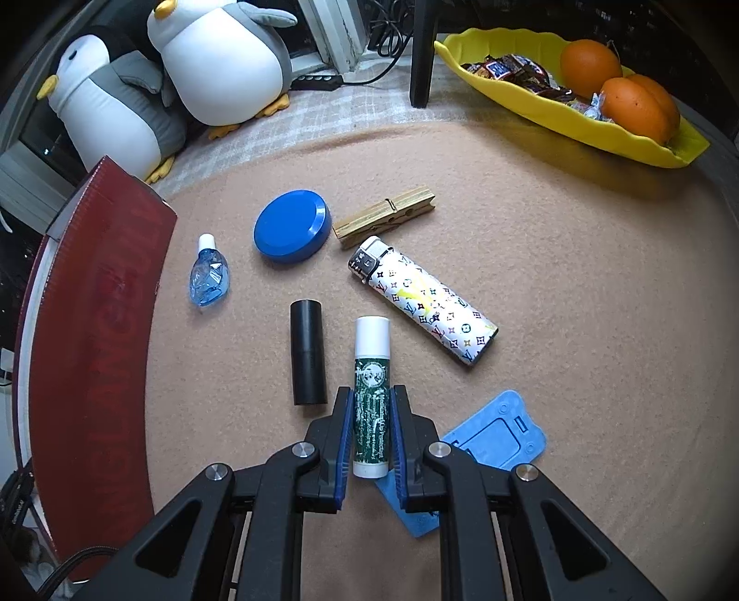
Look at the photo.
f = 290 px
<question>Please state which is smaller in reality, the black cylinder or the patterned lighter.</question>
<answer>black cylinder</answer>
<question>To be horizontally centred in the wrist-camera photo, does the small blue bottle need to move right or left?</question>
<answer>right</answer>
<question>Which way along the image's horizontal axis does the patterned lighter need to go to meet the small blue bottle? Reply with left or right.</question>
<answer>left</answer>
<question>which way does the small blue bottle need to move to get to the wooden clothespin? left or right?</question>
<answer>right</answer>
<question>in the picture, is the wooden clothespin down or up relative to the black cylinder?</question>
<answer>up</answer>
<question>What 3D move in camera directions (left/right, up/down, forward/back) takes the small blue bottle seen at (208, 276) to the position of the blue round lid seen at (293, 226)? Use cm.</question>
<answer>right by 5.8, then up by 2.8, then back by 0.2</answer>
